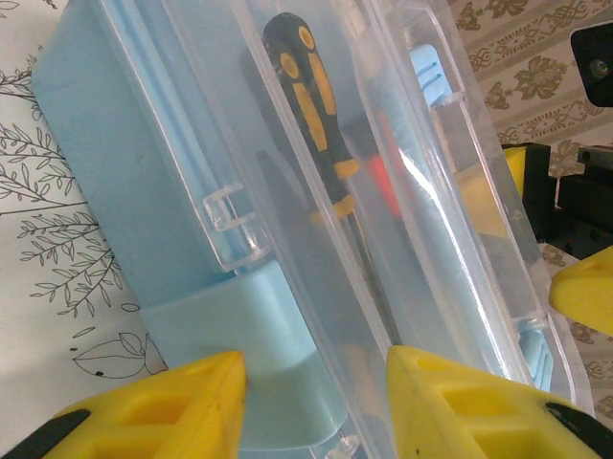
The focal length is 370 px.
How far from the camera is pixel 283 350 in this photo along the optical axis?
101mm

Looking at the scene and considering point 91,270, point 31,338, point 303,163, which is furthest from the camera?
point 91,270

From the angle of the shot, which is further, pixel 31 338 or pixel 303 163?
pixel 31 338

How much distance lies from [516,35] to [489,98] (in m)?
0.10

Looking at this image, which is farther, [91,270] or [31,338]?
[91,270]

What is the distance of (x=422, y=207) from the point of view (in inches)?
3.76

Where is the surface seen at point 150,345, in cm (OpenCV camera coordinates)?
(-6.5, 4.7, 15.2)

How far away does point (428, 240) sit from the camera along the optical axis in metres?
0.10

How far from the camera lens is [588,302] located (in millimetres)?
125

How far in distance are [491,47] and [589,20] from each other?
129 millimetres

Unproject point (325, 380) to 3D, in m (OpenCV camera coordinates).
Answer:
(0.004, 0.041, 0.102)

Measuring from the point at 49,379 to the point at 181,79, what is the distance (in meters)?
0.11

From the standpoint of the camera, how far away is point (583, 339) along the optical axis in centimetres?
62.3

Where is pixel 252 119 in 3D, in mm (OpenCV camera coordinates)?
(-16, -31, 103)

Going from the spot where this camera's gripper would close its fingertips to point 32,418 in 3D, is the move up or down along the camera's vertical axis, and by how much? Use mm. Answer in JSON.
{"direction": "down", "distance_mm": 25}

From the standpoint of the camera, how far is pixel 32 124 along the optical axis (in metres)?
0.14

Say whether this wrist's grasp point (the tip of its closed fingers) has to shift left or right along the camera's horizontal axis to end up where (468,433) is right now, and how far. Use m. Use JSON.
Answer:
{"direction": "right", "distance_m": 0.022}

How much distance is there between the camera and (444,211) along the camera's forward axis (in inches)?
3.72

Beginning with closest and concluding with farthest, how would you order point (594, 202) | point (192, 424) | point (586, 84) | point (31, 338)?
point (192, 424), point (31, 338), point (586, 84), point (594, 202)

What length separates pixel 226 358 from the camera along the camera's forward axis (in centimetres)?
8.4

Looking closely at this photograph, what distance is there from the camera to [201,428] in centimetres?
6.2

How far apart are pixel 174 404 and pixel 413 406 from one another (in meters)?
0.05

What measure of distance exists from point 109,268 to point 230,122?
85 millimetres

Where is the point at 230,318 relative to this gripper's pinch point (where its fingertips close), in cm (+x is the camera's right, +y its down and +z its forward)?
(-2.5, -0.8, 1.5)

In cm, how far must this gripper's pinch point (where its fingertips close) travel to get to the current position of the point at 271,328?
1.6
